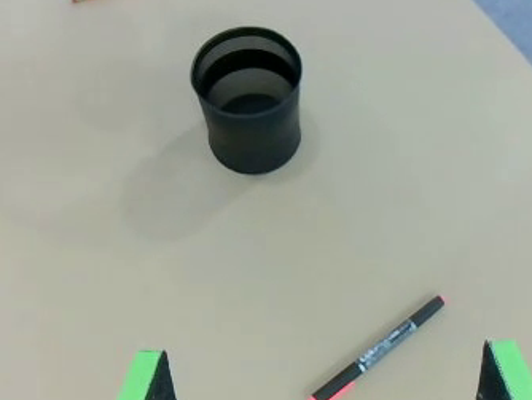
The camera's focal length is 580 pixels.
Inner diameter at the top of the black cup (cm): 7.4
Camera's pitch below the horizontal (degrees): 67
